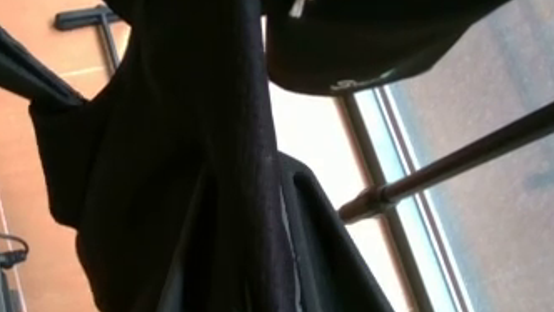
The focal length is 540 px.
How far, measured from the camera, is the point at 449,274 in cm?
144.2

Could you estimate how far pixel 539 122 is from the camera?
1.312 ft

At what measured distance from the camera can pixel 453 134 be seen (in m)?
1.412

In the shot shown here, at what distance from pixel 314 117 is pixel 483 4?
0.921 m

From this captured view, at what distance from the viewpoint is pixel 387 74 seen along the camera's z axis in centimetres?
72.5

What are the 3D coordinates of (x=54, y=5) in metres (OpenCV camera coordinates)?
(-0.550, -0.369, 1.283)

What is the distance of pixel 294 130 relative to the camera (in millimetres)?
1443

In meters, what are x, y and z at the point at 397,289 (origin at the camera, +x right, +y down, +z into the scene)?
(0.307, 0.350, 1.428)

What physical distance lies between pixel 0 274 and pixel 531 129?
0.863 m

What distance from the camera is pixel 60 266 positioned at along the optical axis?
1130 mm

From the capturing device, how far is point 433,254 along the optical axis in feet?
4.731

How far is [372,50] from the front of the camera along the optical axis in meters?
0.660

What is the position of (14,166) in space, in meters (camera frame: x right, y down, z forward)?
(-0.591, 0.021, 1.140)

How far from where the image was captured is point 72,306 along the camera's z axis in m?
1.120

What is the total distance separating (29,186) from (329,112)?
31.21 inches
